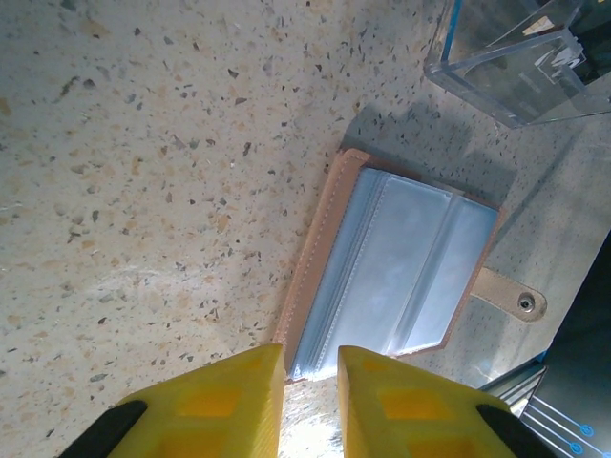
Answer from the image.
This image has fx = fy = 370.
In camera coordinates, the bench @ (143, 143) has a depth of 9.4 centimeters.
In camera coordinates, the spot at (210, 397) has a depth of 7.0 centimeters.
In camera coordinates, the card holder @ (391, 272) has a depth of 16.7 centimeters.
